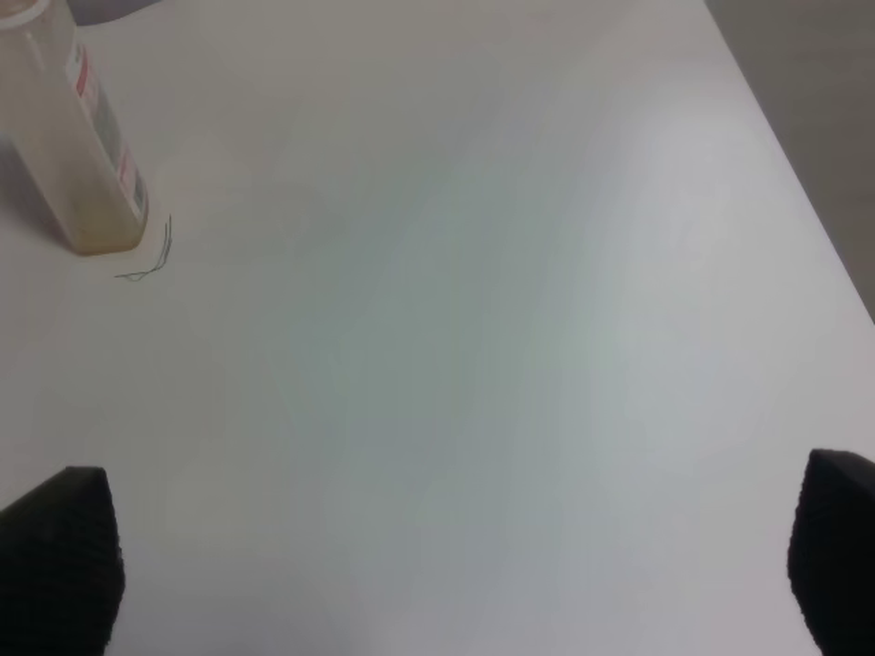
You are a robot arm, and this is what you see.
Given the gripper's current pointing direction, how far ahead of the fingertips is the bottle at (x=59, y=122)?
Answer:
Roughly 31.2 centimeters.
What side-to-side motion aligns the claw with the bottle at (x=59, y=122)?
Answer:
18.4 centimeters to the left.
